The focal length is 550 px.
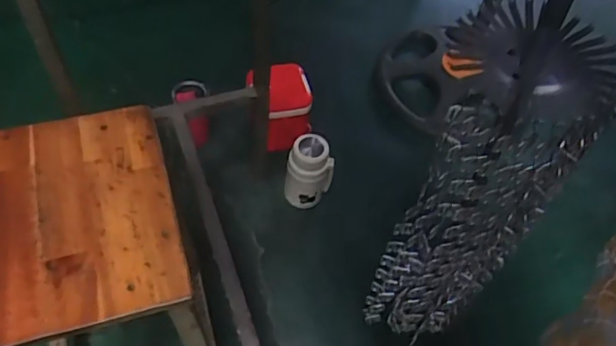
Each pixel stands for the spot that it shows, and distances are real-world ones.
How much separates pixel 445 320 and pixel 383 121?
0.643 metres

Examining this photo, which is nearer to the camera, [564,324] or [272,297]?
[564,324]

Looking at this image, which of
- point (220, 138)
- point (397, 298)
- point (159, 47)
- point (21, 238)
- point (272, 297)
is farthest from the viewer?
point (159, 47)

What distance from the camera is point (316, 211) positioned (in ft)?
4.602

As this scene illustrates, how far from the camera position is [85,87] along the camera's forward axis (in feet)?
5.216

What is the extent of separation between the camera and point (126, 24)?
1564 mm

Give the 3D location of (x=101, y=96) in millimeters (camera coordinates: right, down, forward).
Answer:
(-607, -225, 1623)

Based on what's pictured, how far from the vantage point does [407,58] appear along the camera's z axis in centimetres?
173.7

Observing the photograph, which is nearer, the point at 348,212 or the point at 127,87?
the point at 348,212

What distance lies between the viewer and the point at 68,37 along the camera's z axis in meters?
1.562

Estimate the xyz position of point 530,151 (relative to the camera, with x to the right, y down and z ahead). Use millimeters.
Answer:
(263, -25, 654)

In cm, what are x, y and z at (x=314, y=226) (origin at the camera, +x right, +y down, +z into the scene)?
(1.7, 13.4, 138.4)

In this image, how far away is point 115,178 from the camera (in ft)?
2.265

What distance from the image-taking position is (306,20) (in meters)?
1.668

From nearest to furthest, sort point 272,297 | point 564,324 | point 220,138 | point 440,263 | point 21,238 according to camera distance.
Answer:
point 564,324 < point 21,238 < point 440,263 < point 272,297 < point 220,138

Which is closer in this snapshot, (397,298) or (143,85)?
(397,298)

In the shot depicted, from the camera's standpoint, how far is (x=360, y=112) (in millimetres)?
1555

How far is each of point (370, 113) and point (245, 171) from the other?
0.402 metres

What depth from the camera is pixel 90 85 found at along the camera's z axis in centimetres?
159.3

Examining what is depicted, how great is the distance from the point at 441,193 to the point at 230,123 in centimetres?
76.1

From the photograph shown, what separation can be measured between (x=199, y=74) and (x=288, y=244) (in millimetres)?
688

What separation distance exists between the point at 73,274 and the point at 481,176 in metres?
0.504

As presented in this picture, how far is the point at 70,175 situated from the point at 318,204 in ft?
2.576
